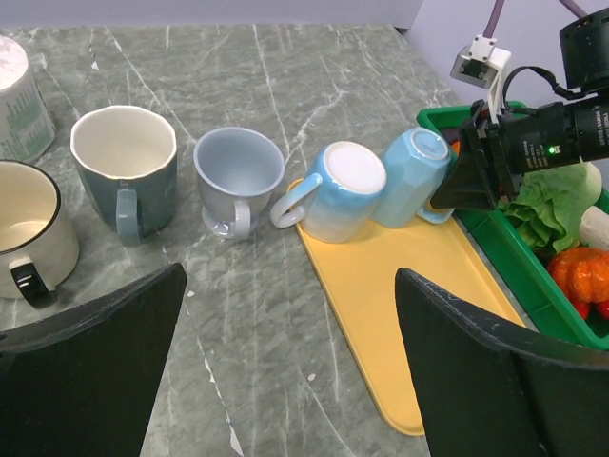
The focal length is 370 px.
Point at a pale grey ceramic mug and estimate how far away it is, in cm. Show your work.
Pixel: (240, 166)
Edges: (205, 224), (255, 131)
Apparent span = √((255 − 205)² + (224 − 131)²) = 106 px
True span ≈ 11.8 cm
Distance from the camera = focal length × true span ÷ apparent span = 370 × 11.8 ÷ 106 = 41.2 cm
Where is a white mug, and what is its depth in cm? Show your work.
Pixel: (39, 243)
Edges: (39, 168), (39, 306)
Apparent span = 306 − 168 = 138 px
True span ≈ 11.1 cm
Distance from the camera = focal length × true span ÷ apparent span = 370 × 11.1 ÷ 138 = 29.8 cm
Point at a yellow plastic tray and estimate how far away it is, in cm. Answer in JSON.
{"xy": [356, 270], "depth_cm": 43.0}
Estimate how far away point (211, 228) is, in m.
0.411
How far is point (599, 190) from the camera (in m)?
0.472
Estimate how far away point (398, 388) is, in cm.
36.8
